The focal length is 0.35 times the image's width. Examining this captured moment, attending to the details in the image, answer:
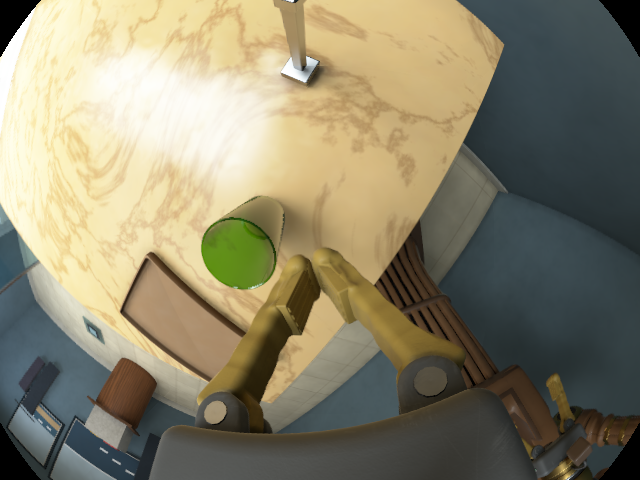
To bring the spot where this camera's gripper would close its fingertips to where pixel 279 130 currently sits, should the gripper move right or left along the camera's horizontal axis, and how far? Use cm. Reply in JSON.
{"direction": "left", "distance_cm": 4.5}

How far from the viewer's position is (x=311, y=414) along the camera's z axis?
2070 mm

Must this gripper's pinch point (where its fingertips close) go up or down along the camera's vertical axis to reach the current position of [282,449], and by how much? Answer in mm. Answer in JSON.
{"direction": "down", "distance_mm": 23}

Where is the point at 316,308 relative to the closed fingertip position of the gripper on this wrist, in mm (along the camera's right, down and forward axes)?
(-3, 89, 203)

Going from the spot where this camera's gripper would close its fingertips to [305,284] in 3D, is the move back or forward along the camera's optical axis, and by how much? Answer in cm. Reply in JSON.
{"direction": "back", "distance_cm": 1.8}

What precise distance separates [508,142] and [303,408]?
9.993 ft

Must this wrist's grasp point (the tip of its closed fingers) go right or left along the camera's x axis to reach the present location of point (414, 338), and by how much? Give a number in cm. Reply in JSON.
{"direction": "right", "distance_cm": 3.2}

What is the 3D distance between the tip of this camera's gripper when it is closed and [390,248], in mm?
195

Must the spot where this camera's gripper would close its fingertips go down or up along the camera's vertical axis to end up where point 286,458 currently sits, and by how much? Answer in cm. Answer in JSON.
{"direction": "down", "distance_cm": 2.4}

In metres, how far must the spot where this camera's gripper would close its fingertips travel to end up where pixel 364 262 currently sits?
0.186

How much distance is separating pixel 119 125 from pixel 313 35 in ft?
1.009

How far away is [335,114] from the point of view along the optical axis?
0.758 feet

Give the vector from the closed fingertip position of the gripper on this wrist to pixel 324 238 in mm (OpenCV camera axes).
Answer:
(8, -20, 157)

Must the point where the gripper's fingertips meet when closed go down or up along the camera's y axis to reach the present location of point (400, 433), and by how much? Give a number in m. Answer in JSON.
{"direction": "down", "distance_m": 0.017}

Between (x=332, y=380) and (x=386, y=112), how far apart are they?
2.251m

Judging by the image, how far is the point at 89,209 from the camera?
252 mm

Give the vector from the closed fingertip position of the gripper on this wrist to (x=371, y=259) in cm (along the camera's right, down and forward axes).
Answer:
(7.5, 0.9, 17.2)

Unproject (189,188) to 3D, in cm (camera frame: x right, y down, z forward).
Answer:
(-17.5, -6.9, 25.7)

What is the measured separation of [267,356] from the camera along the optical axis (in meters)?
0.081

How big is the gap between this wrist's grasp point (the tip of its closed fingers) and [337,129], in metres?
0.183
